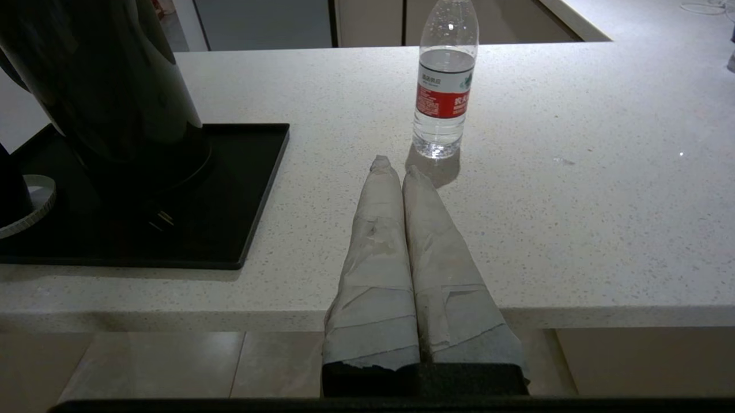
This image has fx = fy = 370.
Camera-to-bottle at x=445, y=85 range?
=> about 40.3 cm
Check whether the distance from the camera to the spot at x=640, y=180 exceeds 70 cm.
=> nope
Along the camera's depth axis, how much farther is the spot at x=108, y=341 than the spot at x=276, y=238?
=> about 72.5 cm
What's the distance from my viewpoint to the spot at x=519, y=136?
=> about 49.2 cm
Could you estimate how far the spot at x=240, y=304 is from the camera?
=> about 32.6 cm
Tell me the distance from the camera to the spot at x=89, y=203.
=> about 42.1 cm
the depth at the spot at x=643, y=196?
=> about 40.5 cm
